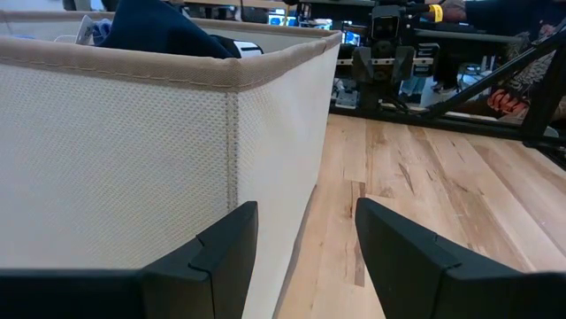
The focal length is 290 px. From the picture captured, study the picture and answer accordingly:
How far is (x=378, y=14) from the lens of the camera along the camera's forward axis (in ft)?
1.669

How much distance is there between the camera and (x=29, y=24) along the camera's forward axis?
28.8 centimetres

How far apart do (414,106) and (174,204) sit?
0.754m

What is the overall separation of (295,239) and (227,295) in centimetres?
25.3

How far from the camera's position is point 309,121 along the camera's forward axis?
9.40 inches

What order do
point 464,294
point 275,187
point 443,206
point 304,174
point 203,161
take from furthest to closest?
point 443,206, point 304,174, point 275,187, point 203,161, point 464,294

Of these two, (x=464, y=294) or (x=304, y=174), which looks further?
(x=304, y=174)

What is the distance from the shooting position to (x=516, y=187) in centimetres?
42.9

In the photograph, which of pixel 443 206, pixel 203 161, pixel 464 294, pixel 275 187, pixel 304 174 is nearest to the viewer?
pixel 464 294

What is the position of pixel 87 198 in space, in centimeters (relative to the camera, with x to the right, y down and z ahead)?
(-9.0, 1.6, 12.9)

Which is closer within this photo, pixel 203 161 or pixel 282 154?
pixel 203 161

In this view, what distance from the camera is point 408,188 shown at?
0.409 m

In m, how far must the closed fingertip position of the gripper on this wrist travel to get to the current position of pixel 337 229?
0.232

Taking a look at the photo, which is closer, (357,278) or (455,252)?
(455,252)

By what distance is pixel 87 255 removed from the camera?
0.146 m

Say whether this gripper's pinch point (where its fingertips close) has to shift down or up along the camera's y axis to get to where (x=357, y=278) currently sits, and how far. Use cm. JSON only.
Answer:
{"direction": "down", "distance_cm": 9.2}

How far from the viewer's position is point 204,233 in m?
0.075

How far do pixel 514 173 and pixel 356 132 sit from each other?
0.268 metres

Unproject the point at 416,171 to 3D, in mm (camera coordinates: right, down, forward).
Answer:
(208, 15, 451)

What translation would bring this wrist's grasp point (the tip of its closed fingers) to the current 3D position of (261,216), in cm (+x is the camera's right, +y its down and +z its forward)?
(-2.2, 0.8, 3.6)

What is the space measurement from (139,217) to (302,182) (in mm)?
171

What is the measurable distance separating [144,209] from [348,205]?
28.5 centimetres

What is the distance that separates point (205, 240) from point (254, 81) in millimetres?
57

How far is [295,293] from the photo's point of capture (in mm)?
254

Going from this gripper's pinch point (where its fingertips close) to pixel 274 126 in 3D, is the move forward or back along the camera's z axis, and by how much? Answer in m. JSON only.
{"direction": "forward", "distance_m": 0.028}

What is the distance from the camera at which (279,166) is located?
0.163 metres

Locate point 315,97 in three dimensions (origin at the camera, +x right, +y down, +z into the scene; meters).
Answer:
(0.024, -0.053, 0.233)
